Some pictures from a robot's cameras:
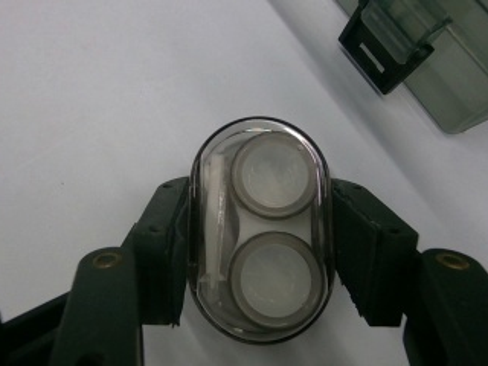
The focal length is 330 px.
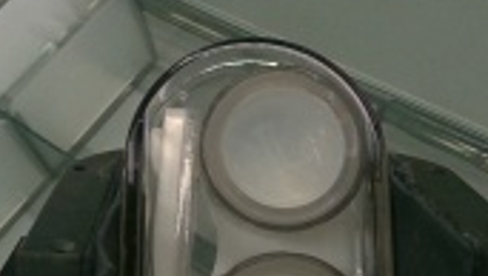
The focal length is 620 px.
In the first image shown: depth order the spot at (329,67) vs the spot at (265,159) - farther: The spot at (329,67).
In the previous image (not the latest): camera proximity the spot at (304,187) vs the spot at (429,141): The spot at (304,187).
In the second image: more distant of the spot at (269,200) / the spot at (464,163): The spot at (464,163).
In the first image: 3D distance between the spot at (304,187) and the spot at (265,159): 0.012 m.
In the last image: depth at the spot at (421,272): 0.080 m.
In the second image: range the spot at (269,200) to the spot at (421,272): 0.021 m.
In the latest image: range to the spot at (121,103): 0.242 m.
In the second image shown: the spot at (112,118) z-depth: 0.239 m.
